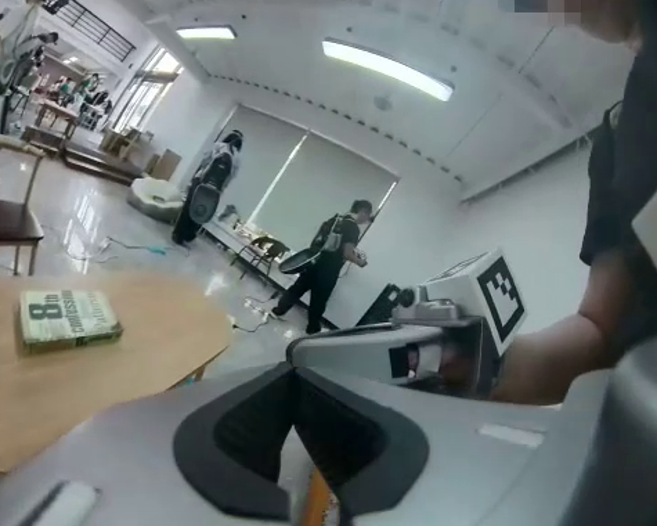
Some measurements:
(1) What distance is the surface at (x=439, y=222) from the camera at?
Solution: 3.13 m
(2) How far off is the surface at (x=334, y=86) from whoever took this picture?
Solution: 2.47 m
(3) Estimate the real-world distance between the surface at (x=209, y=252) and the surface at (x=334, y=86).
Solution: 3.04 m
